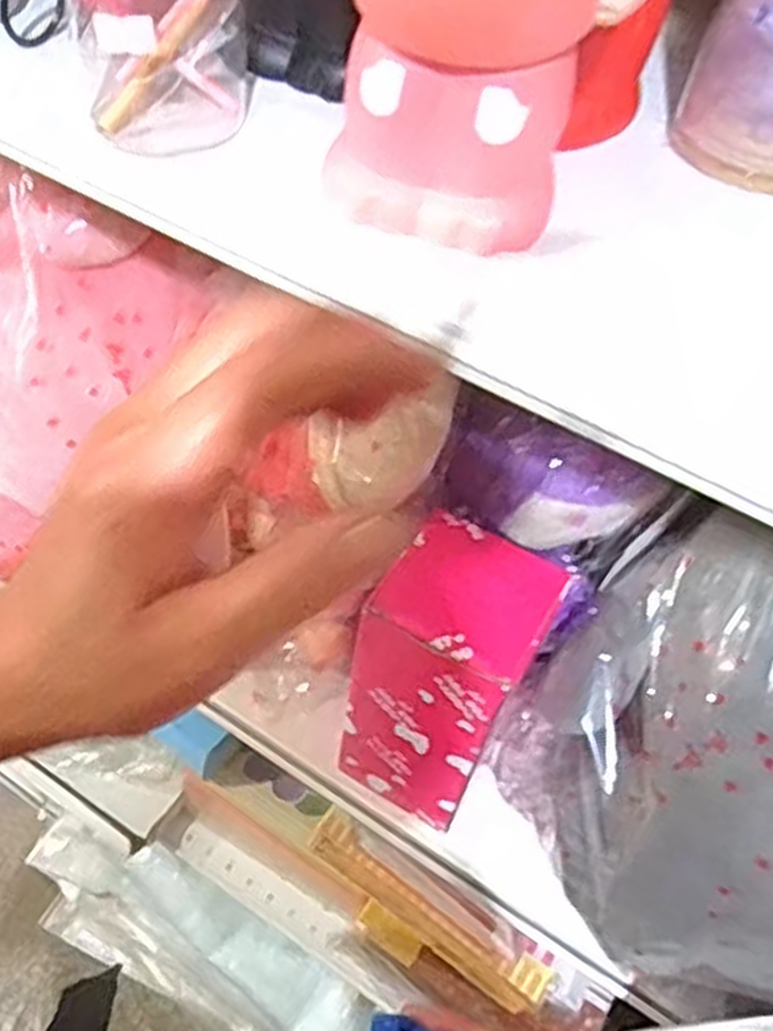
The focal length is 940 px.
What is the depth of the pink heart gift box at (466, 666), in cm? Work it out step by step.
Edge pixels: (503, 537), (368, 788)
Real span ≈ 16.8 cm
Span in the image = sqrt((503 - 368)^2 + (788 - 537)^2) = 285 px
Distance = focal length * real span / span in the image = 940 * 16.8 / 285 = 55.4 cm
